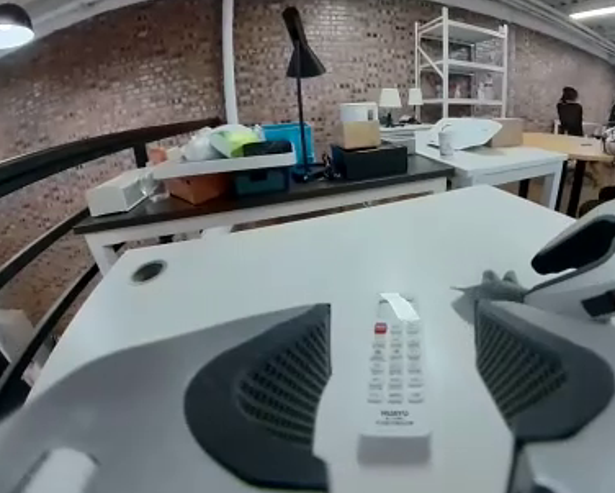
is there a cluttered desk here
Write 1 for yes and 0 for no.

1

